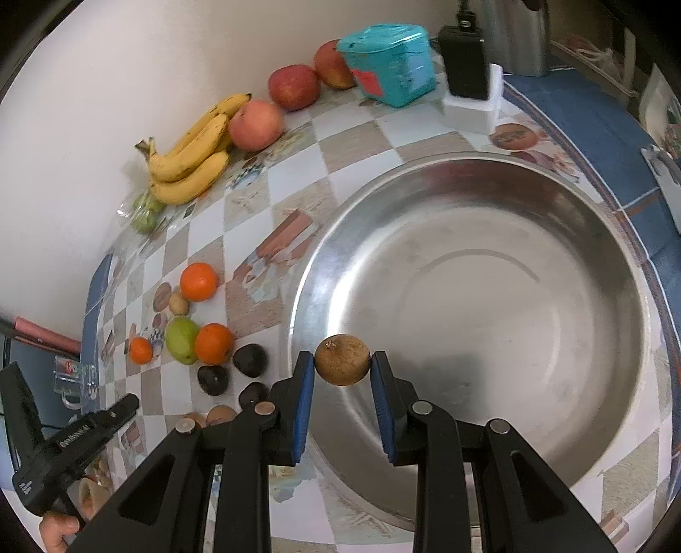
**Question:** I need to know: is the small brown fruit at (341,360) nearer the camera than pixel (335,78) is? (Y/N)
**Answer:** Y

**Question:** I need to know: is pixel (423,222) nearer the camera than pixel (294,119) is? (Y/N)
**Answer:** Y

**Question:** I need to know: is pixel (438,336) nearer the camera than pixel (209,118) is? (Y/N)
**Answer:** Y

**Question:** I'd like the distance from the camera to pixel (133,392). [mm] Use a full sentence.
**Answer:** Pixel (133,392) lies at roughly 274 millimetres from the camera.

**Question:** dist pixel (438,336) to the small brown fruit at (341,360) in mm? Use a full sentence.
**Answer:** The direct distance between pixel (438,336) and the small brown fruit at (341,360) works out to 72 millimetres.

